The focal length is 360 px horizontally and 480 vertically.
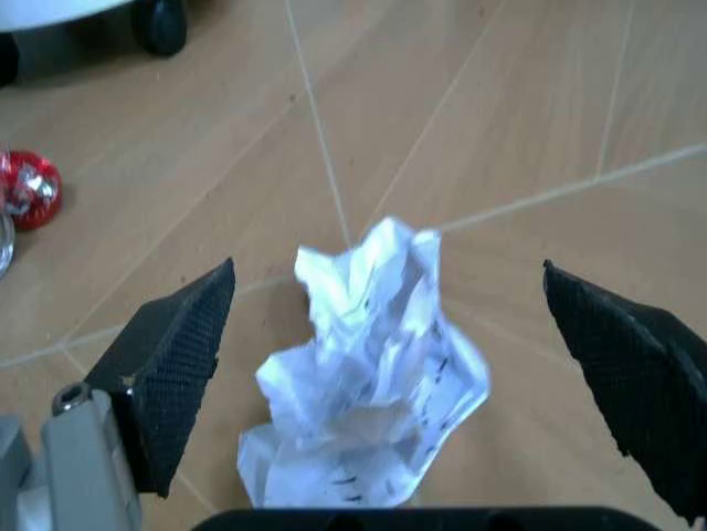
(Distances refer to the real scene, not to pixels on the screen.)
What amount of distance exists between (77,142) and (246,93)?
0.189 metres

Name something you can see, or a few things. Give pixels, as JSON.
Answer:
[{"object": "crumpled tissue", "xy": [370, 376]}]

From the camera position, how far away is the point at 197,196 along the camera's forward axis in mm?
320

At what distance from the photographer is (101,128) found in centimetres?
39.9

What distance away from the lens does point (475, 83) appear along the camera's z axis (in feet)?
1.245

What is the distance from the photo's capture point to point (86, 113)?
0.421 m

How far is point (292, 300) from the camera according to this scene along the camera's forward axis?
0.251 metres

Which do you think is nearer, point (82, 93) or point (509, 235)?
point (509, 235)

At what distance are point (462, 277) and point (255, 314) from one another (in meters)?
0.145

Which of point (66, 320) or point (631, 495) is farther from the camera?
point (66, 320)

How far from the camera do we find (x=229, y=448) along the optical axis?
20.2cm

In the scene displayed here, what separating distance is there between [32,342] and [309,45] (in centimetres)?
37.2

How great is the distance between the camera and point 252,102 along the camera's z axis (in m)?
0.399

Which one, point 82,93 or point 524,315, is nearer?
point 524,315

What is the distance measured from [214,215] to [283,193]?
0.060 meters

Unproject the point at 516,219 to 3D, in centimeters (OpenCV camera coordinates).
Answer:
(12.6, -2.8, 27.3)

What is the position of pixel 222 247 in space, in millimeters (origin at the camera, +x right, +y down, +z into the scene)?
(-104, -12, 285)

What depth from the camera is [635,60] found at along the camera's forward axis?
380 millimetres
